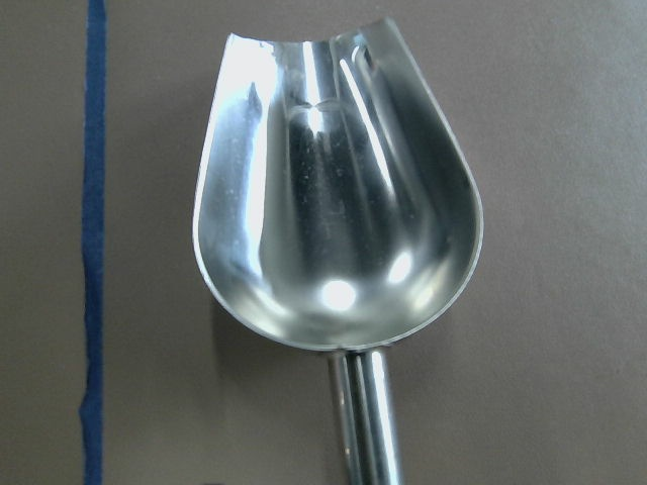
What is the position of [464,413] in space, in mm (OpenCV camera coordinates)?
(56, 69, 186)

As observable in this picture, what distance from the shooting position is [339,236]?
169mm

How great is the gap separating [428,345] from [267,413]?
0.071 metres

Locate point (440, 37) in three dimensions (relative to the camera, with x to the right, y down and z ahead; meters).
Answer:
(0.055, -0.097, 0.223)

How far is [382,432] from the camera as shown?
0.515 ft

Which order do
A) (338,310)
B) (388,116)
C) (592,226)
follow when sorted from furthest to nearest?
(592,226)
(388,116)
(338,310)

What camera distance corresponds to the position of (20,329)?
0.195 m

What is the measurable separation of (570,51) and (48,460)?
289 millimetres

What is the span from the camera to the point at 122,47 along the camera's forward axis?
0.734 feet

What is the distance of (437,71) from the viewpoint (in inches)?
8.63

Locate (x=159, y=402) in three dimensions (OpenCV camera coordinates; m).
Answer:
(-0.067, 0.065, 0.188)

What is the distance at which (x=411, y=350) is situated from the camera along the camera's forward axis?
19.1 cm

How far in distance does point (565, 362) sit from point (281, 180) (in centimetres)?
13.6

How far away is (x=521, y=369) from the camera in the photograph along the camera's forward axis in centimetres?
19.0

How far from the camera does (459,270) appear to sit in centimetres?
14.8

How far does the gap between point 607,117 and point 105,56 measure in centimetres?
23.6

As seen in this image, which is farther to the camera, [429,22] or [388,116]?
[429,22]

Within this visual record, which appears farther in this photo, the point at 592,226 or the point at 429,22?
the point at 429,22

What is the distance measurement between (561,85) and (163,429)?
0.757ft

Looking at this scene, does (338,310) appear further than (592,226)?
No

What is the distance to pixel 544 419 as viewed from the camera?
185 mm

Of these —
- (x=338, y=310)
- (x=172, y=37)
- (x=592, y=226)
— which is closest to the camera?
(x=338, y=310)

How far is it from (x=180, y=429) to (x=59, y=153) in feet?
0.441
